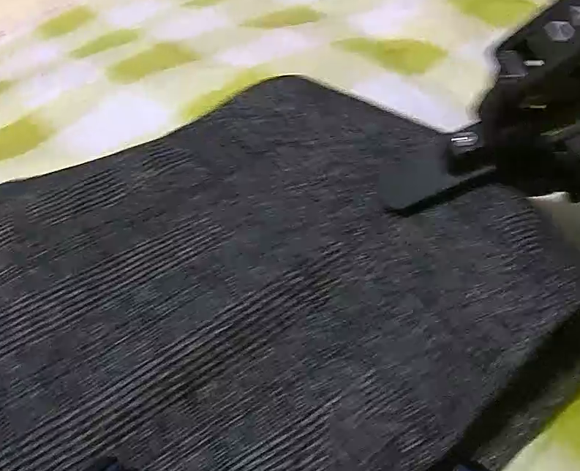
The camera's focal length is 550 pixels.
Q: Estimate the camera's range to point (216, 440).
A: ~13.2cm.
Q: Estimate the camera's range to point (72, 233).
A: ~17.1cm.
Q: Estimate the camera's range to point (169, 400).
A: ~13.8cm.
